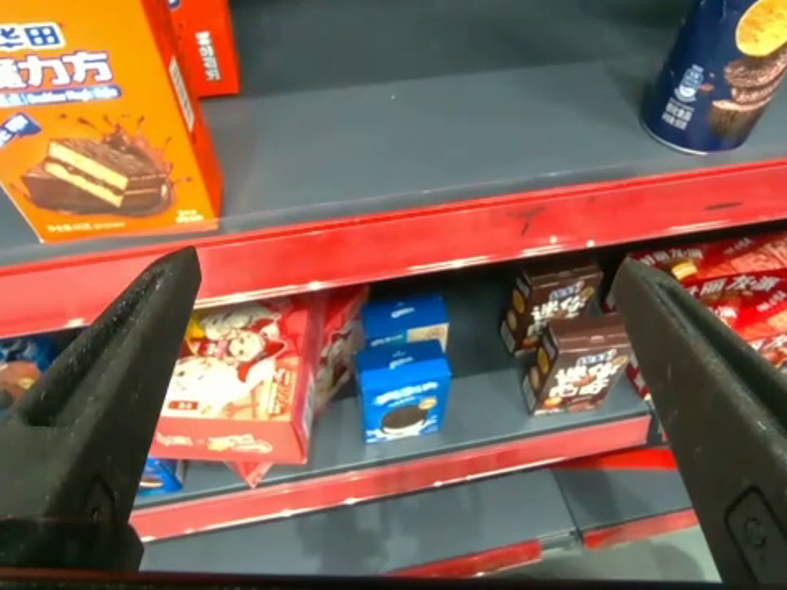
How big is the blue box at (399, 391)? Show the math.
Actual size ≈ 9.9 cm
Opposite edges: (359, 396), (449, 386)
Apparent size = sqrt((449 - 359)^2 + (396 - 386)^2) = 91 px
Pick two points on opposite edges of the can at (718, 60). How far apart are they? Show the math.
Actual size ≈ 6.0 cm
Opposite edges: (678, 39), (774, 89)
Apparent size = sqrt((774 - 678)^2 + (89 - 39)^2) = 108 px
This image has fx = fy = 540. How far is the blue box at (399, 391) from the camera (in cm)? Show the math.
Distance = focal length * actual size / apparent size = 540 * 9.9 / 91 = 58.7 cm
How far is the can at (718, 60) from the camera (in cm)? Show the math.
Distance = focal length * actual size / apparent size = 540 * 6.0 / 108 = 30.0 cm
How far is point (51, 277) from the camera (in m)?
0.300
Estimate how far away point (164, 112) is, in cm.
24.7
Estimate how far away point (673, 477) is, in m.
1.073
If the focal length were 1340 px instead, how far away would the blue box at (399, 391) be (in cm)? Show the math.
Distance = focal length * actual size / apparent size = 1340 * 9.9 / 91 = 145.8 cm
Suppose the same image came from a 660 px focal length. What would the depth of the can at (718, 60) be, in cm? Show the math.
Distance = focal length * actual size / apparent size = 660 * 6.0 / 108 = 36.7 cm
